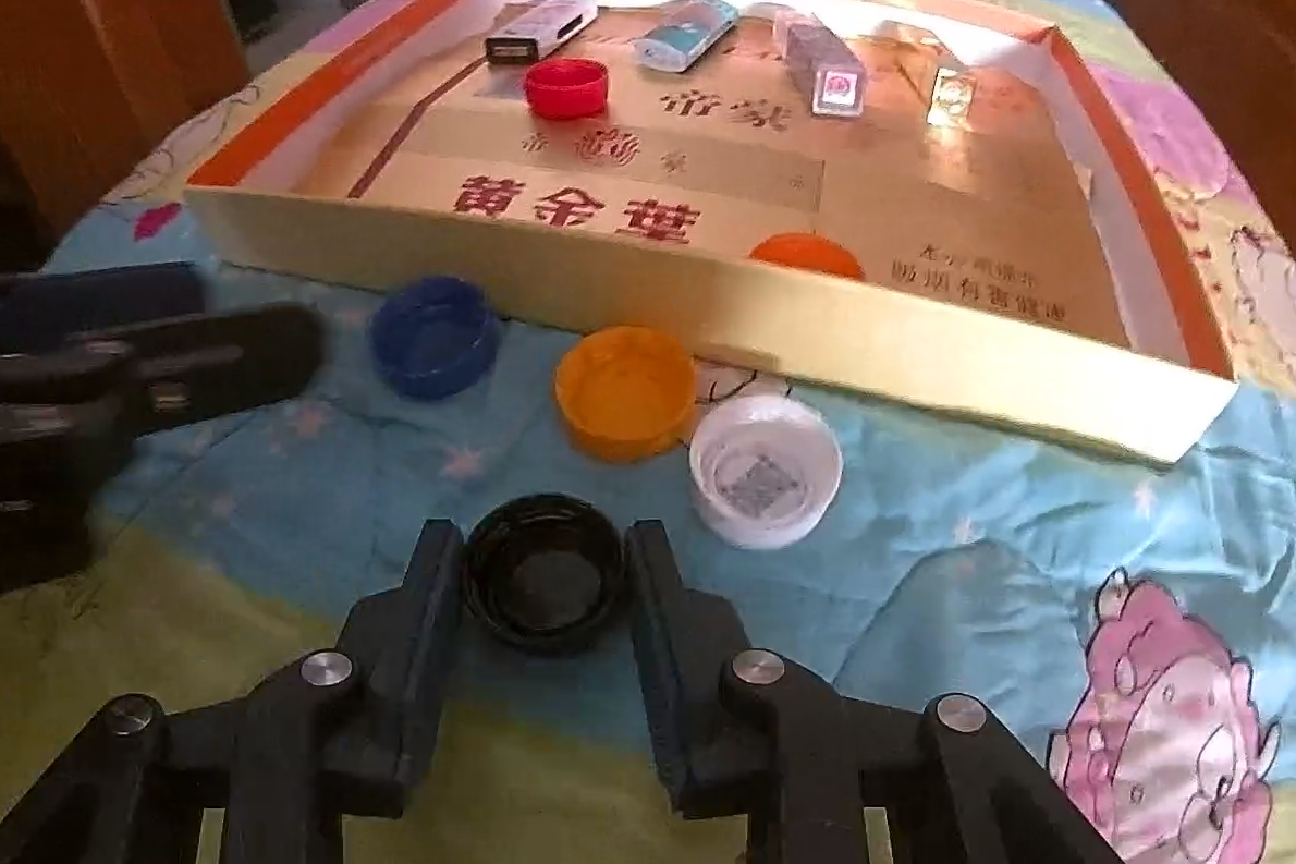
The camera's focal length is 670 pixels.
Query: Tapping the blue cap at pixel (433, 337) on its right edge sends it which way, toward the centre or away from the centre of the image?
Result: Away from the centre
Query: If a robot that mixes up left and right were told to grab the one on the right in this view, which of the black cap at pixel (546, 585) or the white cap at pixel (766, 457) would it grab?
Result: The black cap
